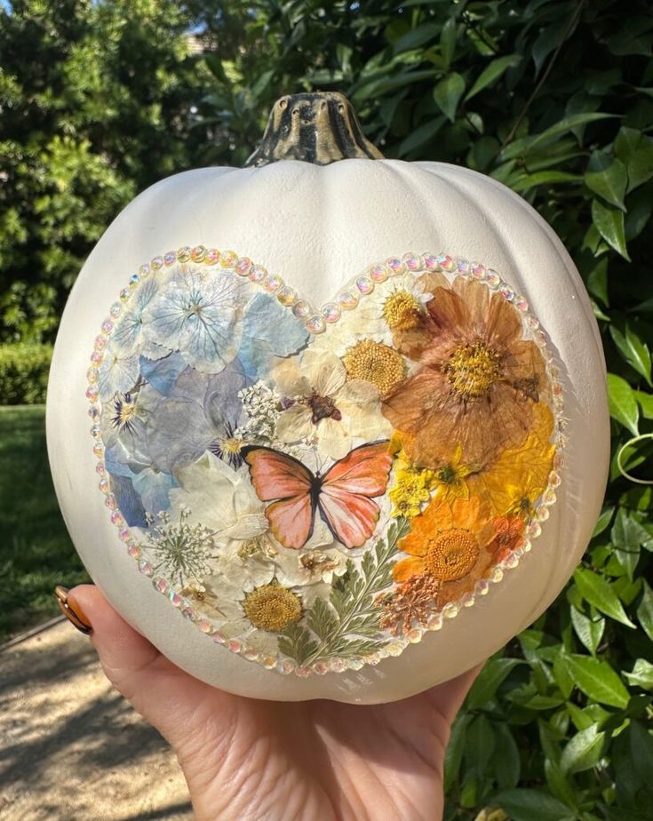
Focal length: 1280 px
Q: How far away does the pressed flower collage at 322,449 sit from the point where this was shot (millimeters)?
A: Its depth is about 358 mm.
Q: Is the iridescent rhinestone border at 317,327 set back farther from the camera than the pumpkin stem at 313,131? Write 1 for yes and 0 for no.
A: 0
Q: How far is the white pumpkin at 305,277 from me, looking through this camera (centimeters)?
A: Somewhere near 36.7 cm.
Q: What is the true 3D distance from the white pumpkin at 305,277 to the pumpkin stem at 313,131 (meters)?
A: Close to 0.076 m.
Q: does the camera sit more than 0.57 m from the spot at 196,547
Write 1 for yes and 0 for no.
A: 0
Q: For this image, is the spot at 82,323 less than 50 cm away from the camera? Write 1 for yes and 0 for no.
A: 1
